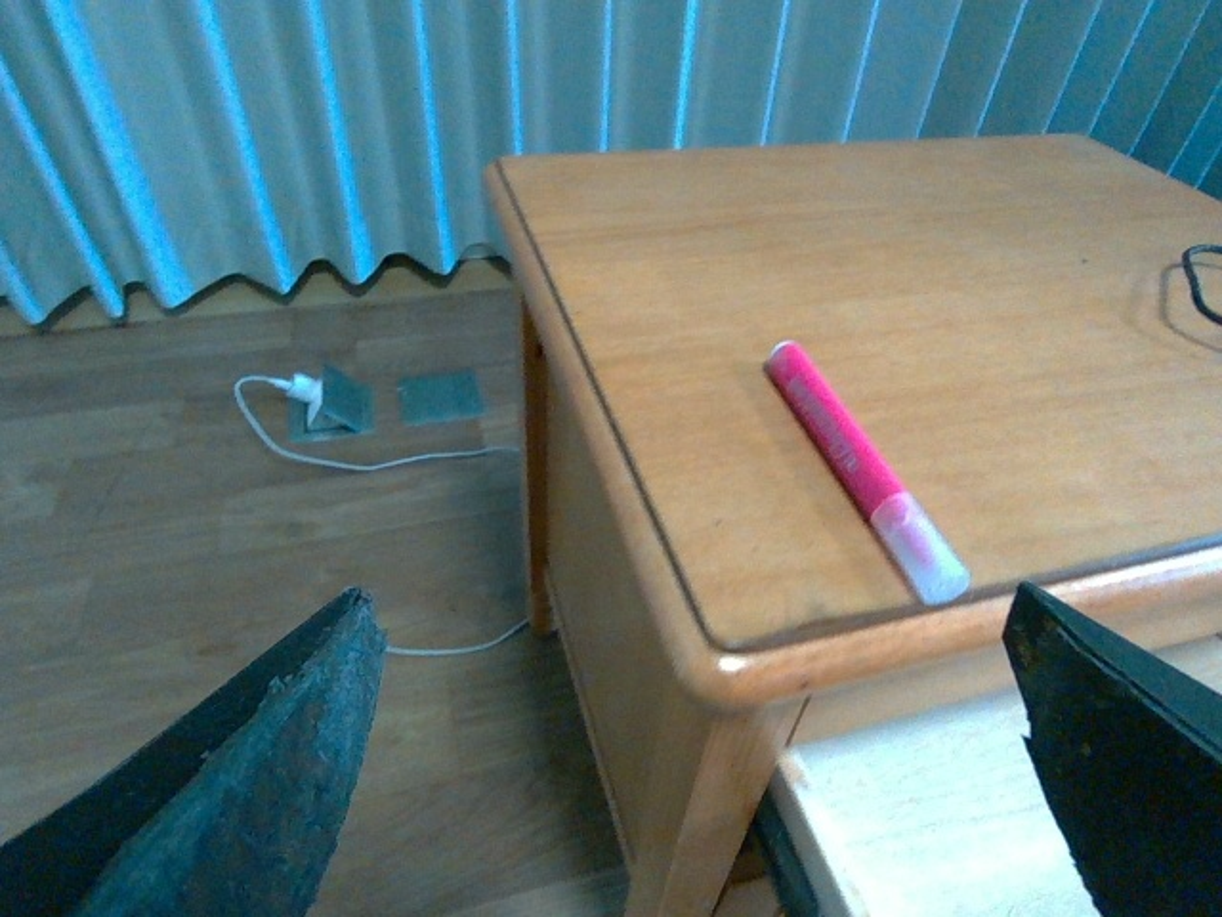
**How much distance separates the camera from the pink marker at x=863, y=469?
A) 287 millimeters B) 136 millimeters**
A

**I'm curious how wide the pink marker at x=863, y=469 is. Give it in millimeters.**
18 millimeters

